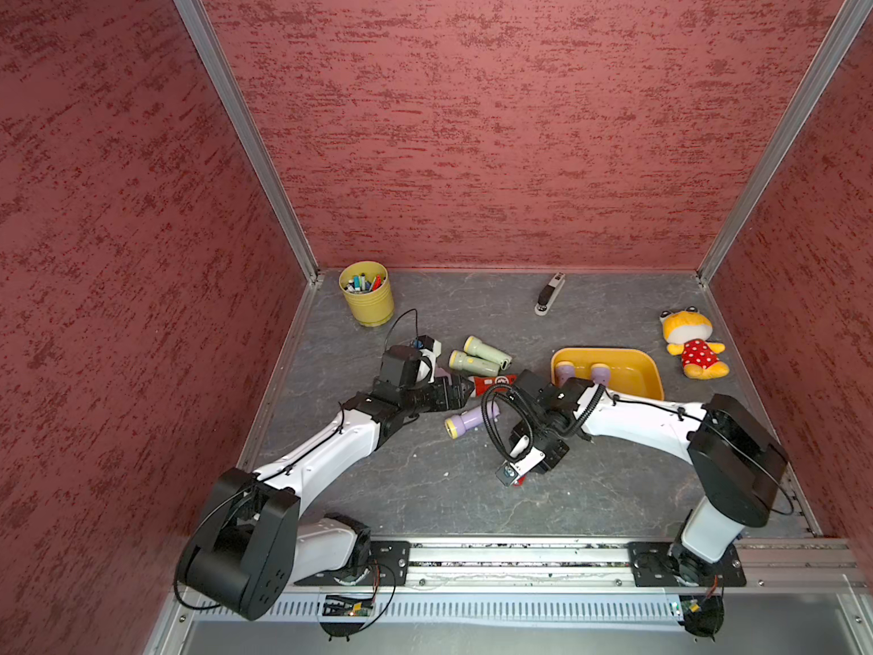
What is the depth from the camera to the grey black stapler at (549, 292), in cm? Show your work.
Edges: (538, 314), (560, 270)
Physical size ≈ 14.3 cm
Size in the image = √((560 - 538)² + (314 - 270)²) = 49 px
Focal length ≈ 410 px
Distance = focal length × physical size / size in the image = 410 × 14.3 / 49 = 119.7 cm
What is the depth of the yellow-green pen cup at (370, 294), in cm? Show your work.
Edges: (354, 262), (386, 325)
Physical size ≈ 17.7 cm
Size in the image = √((386 - 354)² + (325 - 262)²) = 71 px
Distance = focal length × physical size / size in the image = 410 × 17.7 / 71 = 102.2 cm
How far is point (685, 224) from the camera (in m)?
1.14
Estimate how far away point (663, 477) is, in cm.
86.5
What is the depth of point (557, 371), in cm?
97.7
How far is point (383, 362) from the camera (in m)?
0.68
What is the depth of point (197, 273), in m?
0.79
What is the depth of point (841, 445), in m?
0.79
